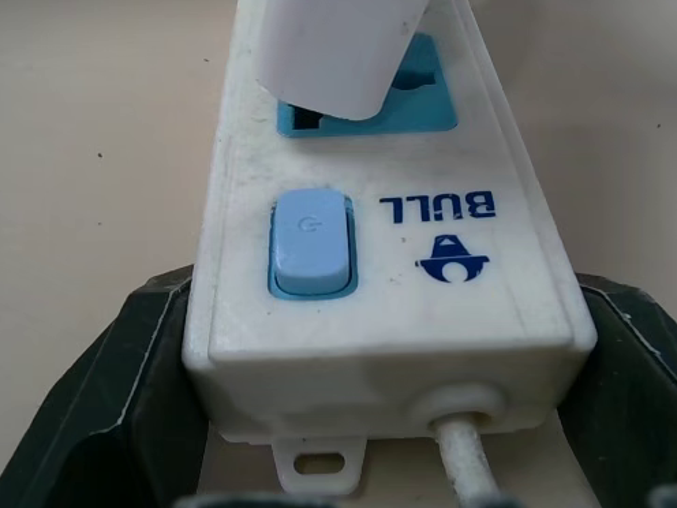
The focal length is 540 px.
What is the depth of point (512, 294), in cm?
7.3
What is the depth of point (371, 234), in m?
0.080
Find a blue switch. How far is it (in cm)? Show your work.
Pixel: (309, 221)
Edge pixels: (272, 242), (348, 242)
Apparent size = 348 - 272 = 76 px
True size ≈ 1.1 cm
Distance from the camera = focal length * true size / apparent size = 540 * 1.1 / 76 = 7.8 cm
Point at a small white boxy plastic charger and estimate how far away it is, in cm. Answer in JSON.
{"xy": [385, 287], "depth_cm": 7.4}
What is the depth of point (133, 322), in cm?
7.2
